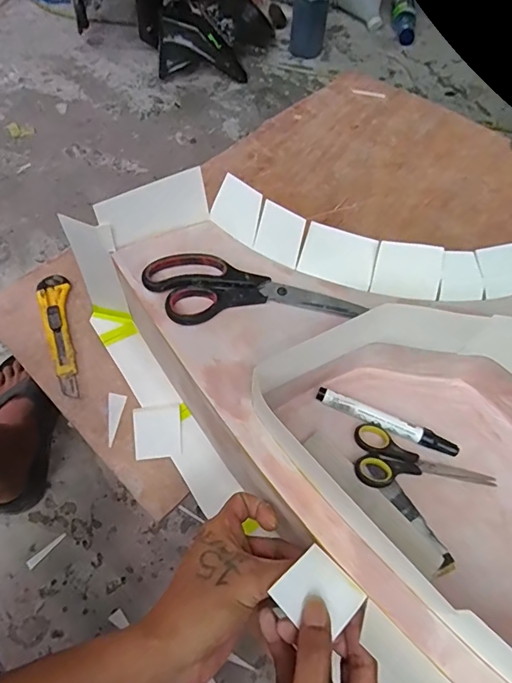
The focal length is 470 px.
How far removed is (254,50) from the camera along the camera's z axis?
132.0 cm

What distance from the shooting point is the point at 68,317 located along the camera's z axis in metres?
0.580

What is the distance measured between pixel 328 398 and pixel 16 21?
1.453 metres

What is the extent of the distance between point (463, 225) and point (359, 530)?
0.524m

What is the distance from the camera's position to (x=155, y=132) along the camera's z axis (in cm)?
113.3

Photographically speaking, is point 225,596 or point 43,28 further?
point 43,28

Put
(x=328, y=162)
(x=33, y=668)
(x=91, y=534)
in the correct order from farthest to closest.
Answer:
(x=328, y=162)
(x=91, y=534)
(x=33, y=668)

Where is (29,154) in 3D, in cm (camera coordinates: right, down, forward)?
(-51.4, -42.4, 106.7)

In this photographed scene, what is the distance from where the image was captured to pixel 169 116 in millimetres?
1164

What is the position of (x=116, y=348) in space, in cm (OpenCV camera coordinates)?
(-16.6, 0.9, 55.7)

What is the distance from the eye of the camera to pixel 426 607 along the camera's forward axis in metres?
0.334

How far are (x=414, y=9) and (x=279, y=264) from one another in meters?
1.362

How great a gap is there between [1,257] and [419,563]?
35.40 inches

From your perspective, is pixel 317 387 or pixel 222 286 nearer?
pixel 222 286

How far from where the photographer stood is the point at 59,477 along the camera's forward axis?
2.349 feet

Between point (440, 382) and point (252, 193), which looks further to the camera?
point (440, 382)

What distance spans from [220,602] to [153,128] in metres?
1.099

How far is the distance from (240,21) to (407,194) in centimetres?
78.5

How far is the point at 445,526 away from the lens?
1.433 feet

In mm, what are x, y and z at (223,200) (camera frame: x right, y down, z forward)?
(-32, -141, 477)

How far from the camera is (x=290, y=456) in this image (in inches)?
14.80

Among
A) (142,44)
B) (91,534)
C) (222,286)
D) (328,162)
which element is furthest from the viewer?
(142,44)

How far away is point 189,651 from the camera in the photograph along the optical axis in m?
0.295
